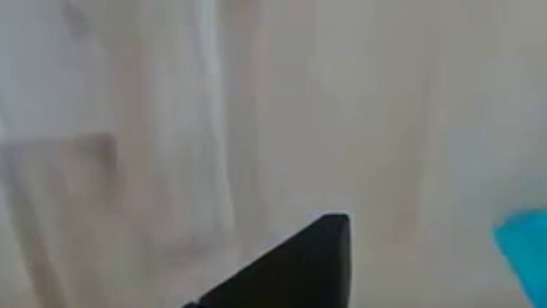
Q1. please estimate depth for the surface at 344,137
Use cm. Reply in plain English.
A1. Roughly 30.1 cm.

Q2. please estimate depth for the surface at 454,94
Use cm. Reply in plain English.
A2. Roughly 29.6 cm.

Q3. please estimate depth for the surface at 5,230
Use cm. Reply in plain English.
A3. Roughly 30.6 cm.

